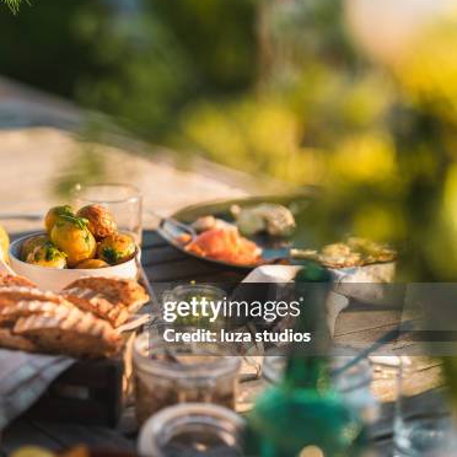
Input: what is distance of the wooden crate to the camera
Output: Maybe 1.62 meters.
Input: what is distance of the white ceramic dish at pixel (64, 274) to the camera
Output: Maybe 1.82 meters.
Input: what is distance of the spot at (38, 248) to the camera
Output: Maybe 1.85 meters.
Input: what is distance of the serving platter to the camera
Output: Maybe 2.26 meters.
